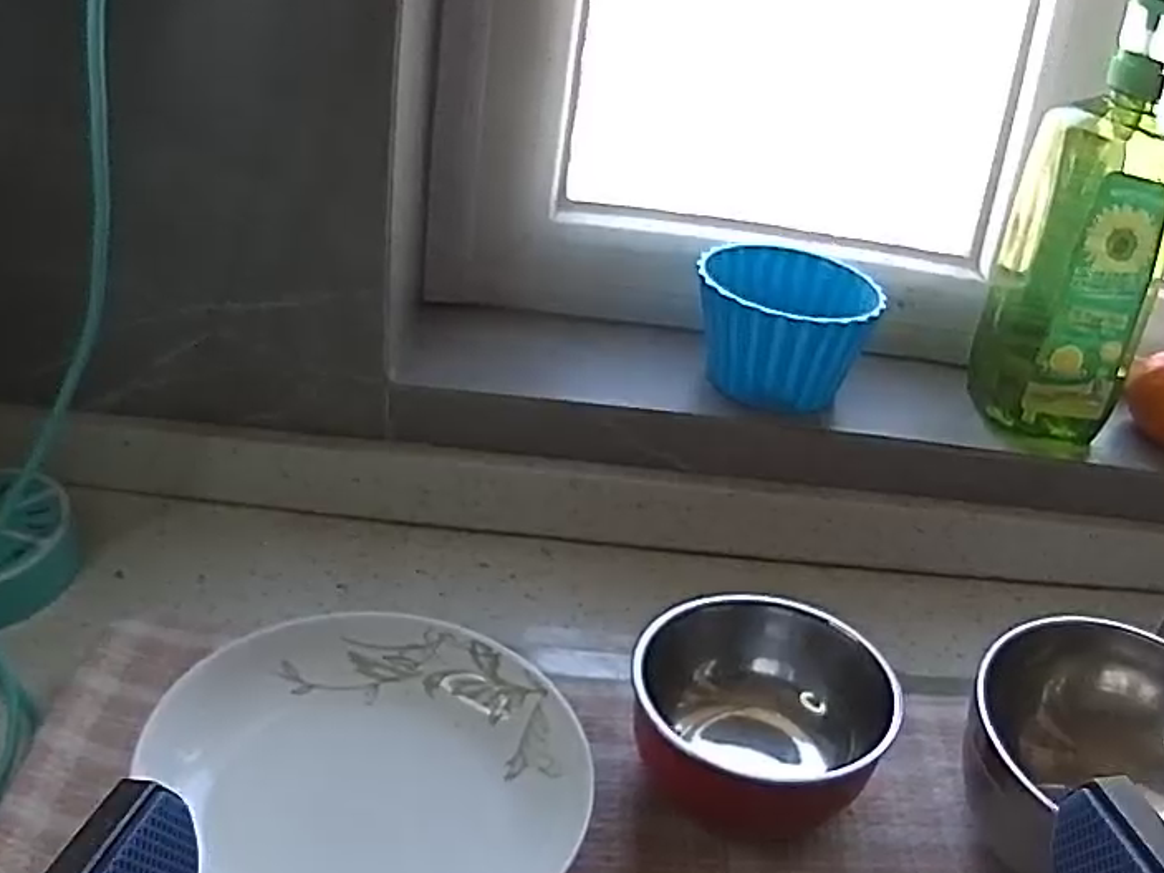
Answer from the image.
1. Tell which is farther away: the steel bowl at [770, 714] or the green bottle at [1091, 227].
green bottle
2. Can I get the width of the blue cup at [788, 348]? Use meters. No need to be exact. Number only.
0.09
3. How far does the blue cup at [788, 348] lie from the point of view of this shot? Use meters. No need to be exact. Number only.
0.56
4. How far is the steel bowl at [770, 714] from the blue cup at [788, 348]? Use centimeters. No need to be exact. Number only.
21
